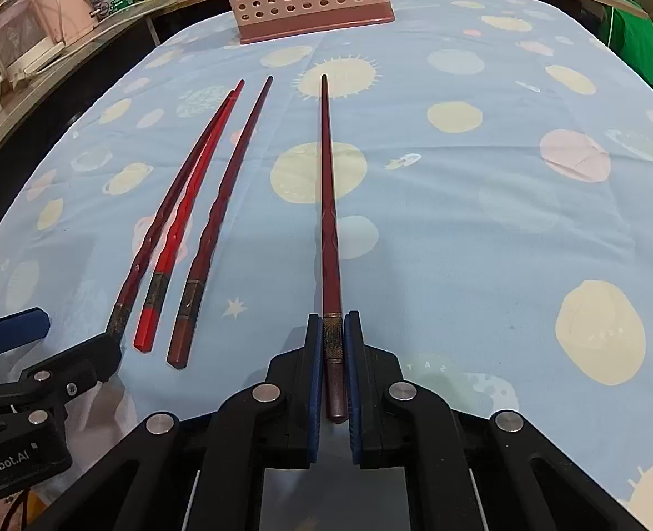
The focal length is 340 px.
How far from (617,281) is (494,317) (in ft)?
0.220

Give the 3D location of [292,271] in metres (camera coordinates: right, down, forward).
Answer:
(-0.015, 0.003, 0.149)

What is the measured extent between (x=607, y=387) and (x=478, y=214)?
98 mm

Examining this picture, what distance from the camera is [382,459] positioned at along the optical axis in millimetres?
66

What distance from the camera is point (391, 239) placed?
15.0 cm

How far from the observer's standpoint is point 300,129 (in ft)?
0.685

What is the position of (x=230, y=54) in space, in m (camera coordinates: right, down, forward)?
(-0.112, -0.237, 0.326)

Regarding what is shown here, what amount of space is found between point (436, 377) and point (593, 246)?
9.8cm

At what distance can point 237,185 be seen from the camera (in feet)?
0.618

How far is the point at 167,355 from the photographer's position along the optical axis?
0.434 ft

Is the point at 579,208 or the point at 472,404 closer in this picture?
the point at 472,404

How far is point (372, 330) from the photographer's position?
12.8cm

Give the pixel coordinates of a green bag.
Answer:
(644,40)

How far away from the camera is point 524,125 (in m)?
0.174

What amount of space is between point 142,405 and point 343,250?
113 mm

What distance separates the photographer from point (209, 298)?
0.149 metres

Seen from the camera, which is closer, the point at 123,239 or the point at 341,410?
the point at 341,410

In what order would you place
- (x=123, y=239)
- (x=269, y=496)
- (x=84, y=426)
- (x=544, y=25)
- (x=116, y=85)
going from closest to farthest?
1. (x=269, y=496)
2. (x=84, y=426)
3. (x=123, y=239)
4. (x=544, y=25)
5. (x=116, y=85)
